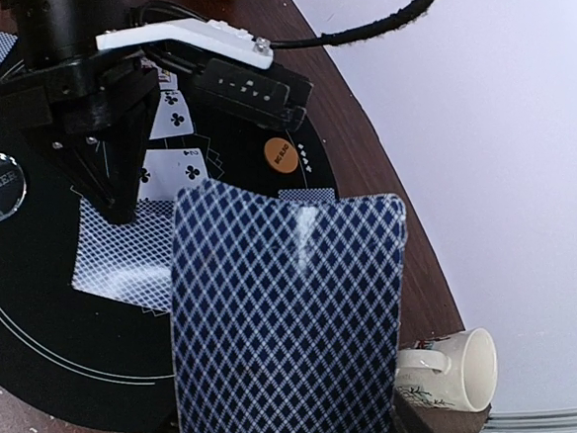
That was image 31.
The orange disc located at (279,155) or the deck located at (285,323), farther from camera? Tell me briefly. The orange disc is more distant.
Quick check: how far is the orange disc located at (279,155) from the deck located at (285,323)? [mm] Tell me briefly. roughly 347 mm
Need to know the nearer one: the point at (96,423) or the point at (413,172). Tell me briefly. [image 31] The point at (96,423) is nearer the lens.
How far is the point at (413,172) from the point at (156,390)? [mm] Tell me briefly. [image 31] About 489 mm apart.
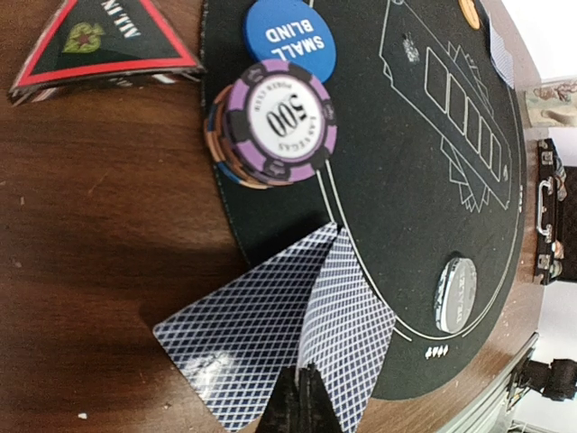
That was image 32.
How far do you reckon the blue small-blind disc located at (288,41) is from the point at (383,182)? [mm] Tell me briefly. Somewhere around 88 mm.
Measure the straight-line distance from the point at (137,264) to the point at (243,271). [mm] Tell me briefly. 41 mm
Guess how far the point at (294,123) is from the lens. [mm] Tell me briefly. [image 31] Depth: 143 mm.
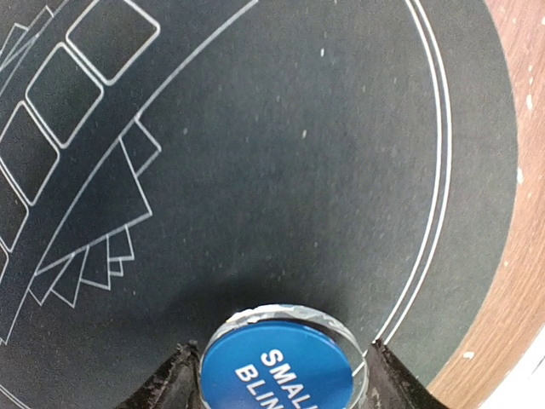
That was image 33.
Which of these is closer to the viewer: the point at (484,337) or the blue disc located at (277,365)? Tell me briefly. Looks like the blue disc located at (277,365).
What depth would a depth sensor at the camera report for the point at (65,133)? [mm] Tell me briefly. 100 mm or so.
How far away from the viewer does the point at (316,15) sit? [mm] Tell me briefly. 96 mm.
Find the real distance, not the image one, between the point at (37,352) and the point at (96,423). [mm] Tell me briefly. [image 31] Approximately 74 mm.
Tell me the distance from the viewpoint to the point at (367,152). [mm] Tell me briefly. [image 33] Roughly 105 mm.
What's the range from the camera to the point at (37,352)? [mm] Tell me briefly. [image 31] Roughly 200 mm from the viewpoint.
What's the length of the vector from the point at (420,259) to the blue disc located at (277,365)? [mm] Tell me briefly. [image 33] 75 mm or so.
